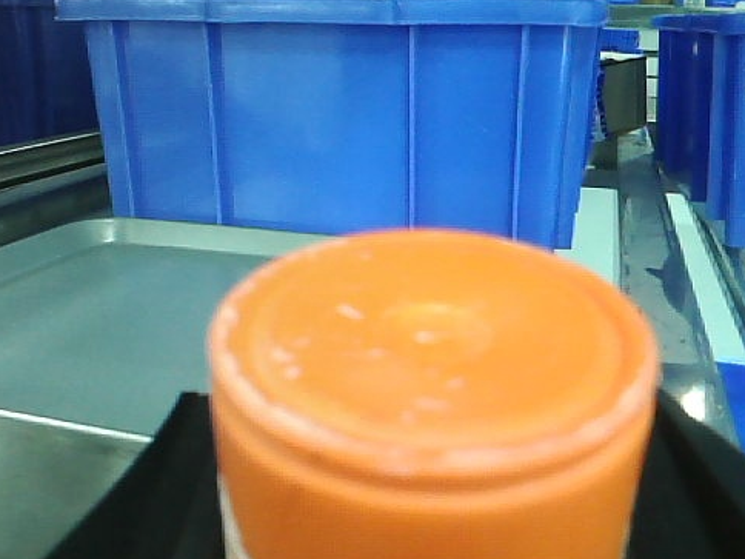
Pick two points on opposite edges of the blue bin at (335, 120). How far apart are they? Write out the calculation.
Physical size: about 33.5 cm
Edges: (99, 118), (587, 124)
Apparent size = sqrt((587 - 99)^2 + (124 - 118)^2) = 488 px
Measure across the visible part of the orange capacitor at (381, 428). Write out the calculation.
Physical size: about 4.6 cm
Edges: (214, 428), (651, 428)
Apparent size = 651 - 214 = 437 px
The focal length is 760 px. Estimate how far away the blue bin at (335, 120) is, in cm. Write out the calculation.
Depth = focal length * physical size / apparent size = 760 * 33.5 / 488 = 52.2 cm
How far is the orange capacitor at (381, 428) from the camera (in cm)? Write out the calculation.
Depth = focal length * physical size / apparent size = 760 * 4.6 / 437 = 8.0 cm
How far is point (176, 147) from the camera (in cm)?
52.8
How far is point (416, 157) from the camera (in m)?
0.486
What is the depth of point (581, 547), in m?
0.074
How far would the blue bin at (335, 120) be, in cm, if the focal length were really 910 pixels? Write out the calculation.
Depth = focal length * physical size / apparent size = 910 * 33.5 / 488 = 62.5 cm
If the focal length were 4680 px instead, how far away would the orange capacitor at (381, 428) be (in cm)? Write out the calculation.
Depth = focal length * physical size / apparent size = 4680 * 4.6 / 437 = 49.3 cm
